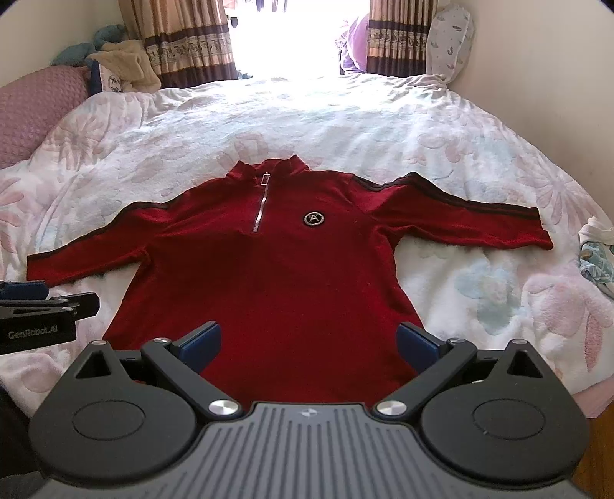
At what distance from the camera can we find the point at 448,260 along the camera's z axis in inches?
16.26

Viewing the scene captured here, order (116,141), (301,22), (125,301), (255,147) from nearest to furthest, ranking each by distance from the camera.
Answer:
1. (125,301)
2. (255,147)
3. (116,141)
4. (301,22)

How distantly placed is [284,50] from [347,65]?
0.67 meters

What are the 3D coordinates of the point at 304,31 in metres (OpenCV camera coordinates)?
(-0.039, -2.188, 2.170)

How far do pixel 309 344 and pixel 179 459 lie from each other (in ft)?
0.99

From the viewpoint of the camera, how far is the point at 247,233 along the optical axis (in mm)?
464

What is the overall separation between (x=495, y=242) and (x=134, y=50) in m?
2.17

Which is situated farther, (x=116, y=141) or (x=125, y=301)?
(x=116, y=141)

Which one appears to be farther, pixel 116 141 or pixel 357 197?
pixel 116 141

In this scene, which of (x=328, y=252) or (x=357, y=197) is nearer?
(x=328, y=252)

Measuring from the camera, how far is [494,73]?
1.34 m

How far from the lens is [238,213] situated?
1.666 feet

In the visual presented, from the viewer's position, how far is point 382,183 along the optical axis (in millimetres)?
577

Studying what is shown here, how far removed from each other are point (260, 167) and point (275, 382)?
47.7 centimetres

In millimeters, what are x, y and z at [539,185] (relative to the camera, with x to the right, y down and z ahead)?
(627, -189, 574)

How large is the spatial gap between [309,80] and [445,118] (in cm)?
78.0

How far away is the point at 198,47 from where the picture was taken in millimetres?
1456

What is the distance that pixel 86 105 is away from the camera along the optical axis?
0.90 meters

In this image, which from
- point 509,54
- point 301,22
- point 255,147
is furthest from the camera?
point 301,22

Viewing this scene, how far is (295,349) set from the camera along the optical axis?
1.075 feet

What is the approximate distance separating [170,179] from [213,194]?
7.16 inches

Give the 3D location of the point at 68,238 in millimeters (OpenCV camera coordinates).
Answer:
(-580, -40, 508)

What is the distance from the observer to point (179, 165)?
68.4cm
